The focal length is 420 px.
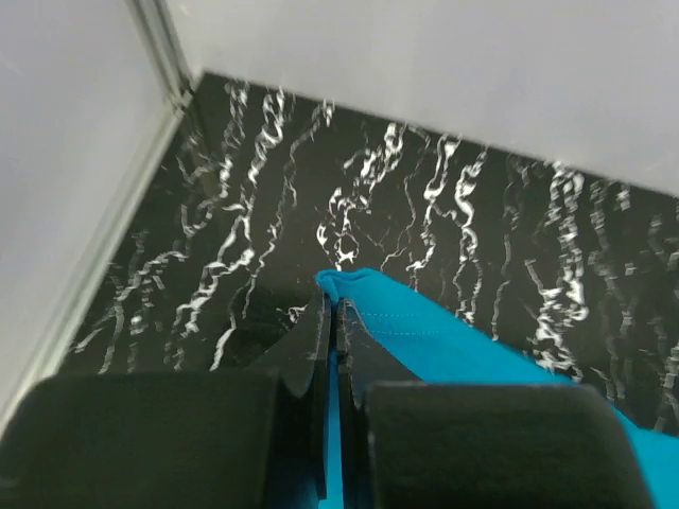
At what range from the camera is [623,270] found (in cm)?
50.6

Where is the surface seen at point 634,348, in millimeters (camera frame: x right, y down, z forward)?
(338, 104, 470)

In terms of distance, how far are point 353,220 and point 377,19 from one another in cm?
21.5

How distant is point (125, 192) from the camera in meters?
0.477

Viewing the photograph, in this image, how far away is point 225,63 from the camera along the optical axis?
1.761 feet

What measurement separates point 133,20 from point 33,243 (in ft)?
0.864

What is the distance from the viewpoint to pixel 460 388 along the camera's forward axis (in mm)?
34

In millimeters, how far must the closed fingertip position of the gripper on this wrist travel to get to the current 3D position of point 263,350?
300

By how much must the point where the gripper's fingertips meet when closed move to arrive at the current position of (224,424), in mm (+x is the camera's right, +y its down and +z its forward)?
(-7, -7, -118)

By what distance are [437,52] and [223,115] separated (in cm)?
27.3

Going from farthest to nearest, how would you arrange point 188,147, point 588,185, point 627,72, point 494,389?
point 588,185, point 188,147, point 627,72, point 494,389

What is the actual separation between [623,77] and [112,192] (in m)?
0.569

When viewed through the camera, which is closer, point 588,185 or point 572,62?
point 572,62

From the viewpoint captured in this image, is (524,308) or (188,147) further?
(188,147)

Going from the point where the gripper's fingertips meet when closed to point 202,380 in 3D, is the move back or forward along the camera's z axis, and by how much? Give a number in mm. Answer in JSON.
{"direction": "back", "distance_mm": 115}

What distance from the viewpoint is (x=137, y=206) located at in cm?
47.2

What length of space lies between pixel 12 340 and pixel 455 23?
0.533 metres

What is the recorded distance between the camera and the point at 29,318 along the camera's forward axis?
0.406 m

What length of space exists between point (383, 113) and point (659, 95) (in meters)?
0.305

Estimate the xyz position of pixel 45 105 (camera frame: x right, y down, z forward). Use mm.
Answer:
(-263, -136, 364)

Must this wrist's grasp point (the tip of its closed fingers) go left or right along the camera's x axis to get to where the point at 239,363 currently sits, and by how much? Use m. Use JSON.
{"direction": "left", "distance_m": 0.102}

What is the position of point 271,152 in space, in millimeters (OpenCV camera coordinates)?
(-88, -133, 517)

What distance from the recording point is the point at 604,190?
549 mm

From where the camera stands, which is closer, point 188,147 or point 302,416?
point 302,416

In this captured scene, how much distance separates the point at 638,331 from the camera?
1.570 ft

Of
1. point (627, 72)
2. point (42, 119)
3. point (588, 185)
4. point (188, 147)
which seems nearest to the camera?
point (42, 119)

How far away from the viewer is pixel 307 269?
1.525 ft
